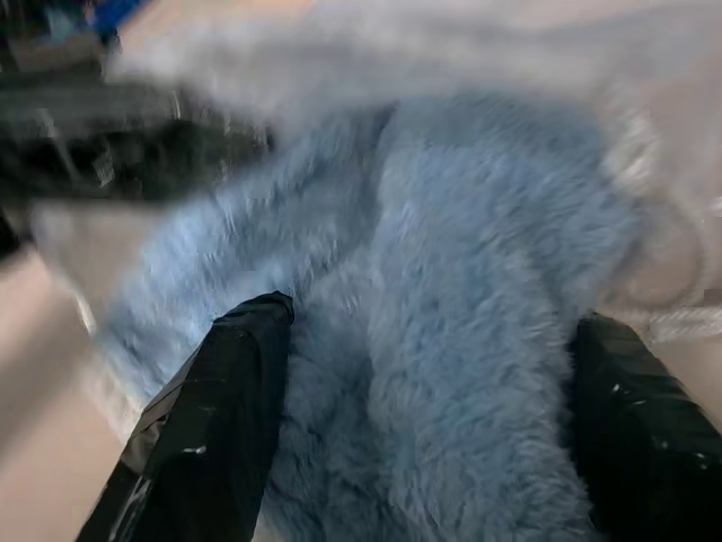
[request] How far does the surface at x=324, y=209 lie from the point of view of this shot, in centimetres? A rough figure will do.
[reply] 10 cm
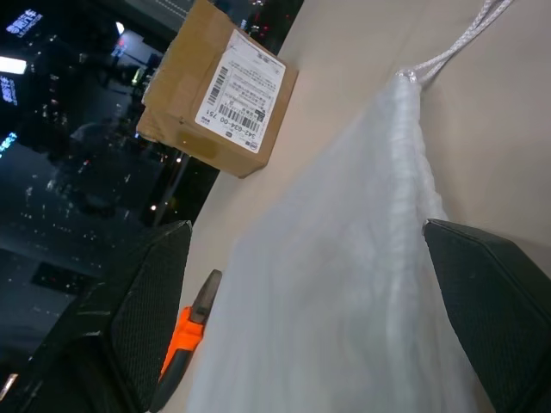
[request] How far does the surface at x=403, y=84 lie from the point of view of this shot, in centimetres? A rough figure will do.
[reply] 15 cm
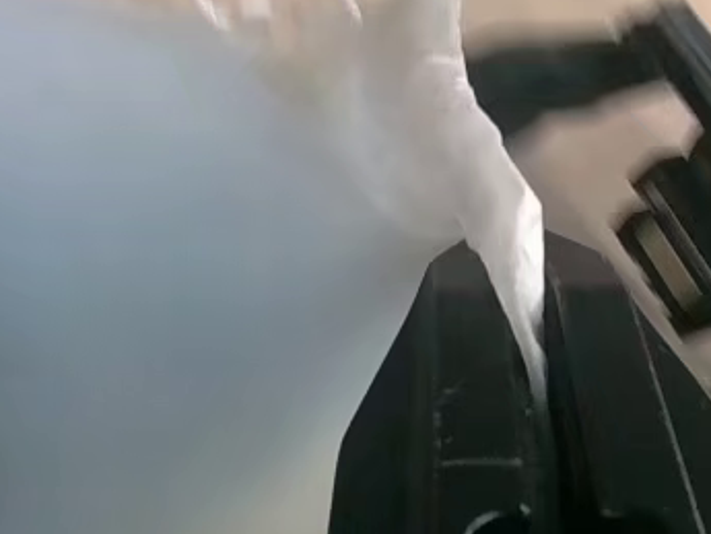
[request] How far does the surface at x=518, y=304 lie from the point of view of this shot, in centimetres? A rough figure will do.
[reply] 7 cm
